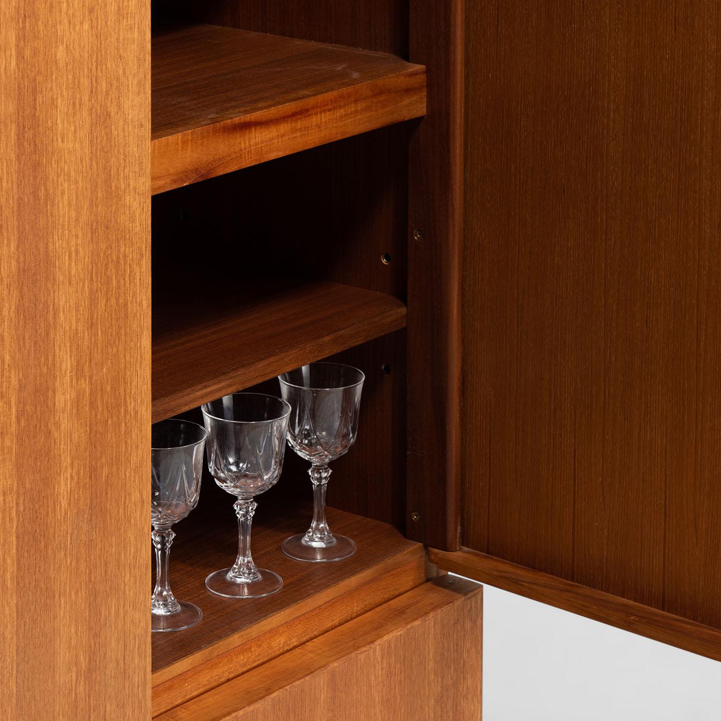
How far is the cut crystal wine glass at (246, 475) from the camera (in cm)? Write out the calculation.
Opposite edges: (245, 393), (245, 597)
Real size ≈ 17.2 cm
Size in pixels = 597 - 393 = 204 px
Focal length ≈ 3540 px
Depth = focal length × real size / size in pixels = 3540 × 17.2 / 204 = 298.5 cm
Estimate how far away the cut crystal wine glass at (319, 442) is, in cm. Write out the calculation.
Opposite edges: (320, 362), (320, 561)
Real size ≈ 17.2 cm
Size in pixels = 561 - 362 = 199 px
Depth = focal length × real size / size in pixels = 3540 × 17.2 / 199 = 306.0 cm
